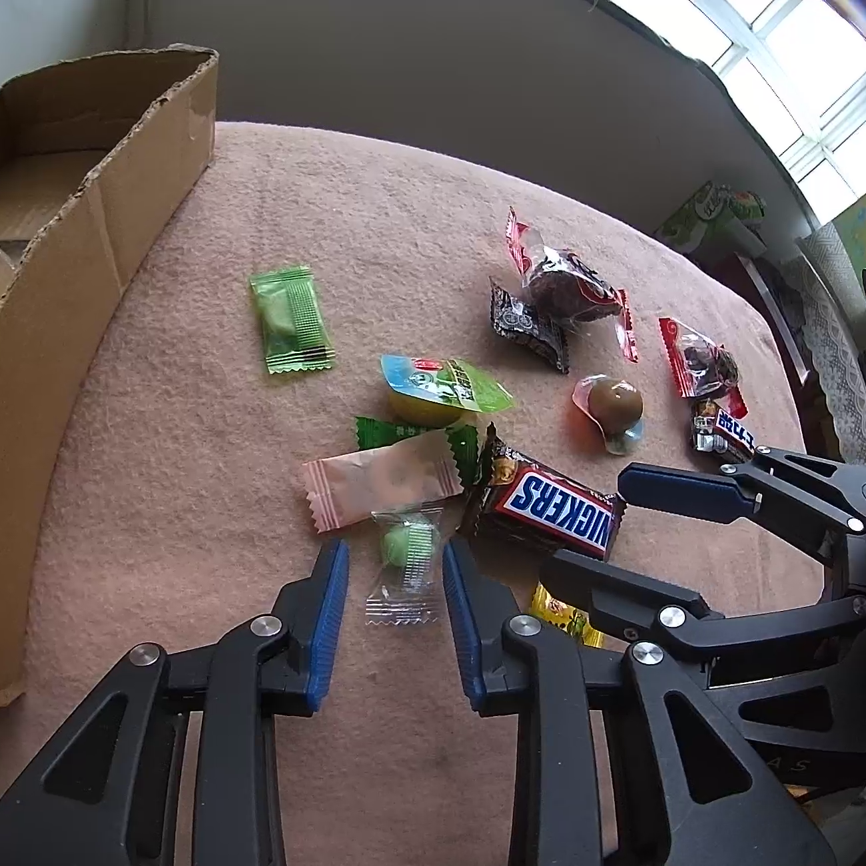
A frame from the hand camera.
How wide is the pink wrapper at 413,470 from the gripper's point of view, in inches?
Probably around 0.8 inches.
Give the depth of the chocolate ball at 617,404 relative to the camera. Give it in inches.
I'd estimate 6.4 inches.
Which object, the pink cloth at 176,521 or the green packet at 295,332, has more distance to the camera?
That would be the green packet.
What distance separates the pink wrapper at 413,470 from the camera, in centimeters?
12.9 centimeters or so.
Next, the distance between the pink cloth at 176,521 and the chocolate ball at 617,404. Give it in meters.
Around 0.177 meters.
